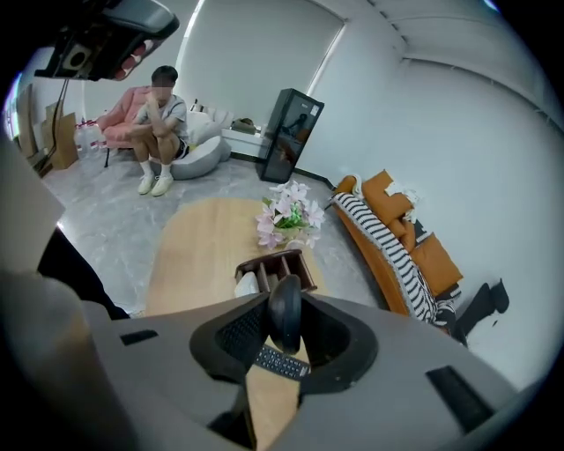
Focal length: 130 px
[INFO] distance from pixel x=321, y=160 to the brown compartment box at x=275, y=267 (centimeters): 223
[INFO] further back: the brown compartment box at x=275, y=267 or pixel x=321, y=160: pixel x=321, y=160
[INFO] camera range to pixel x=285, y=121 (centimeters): 114
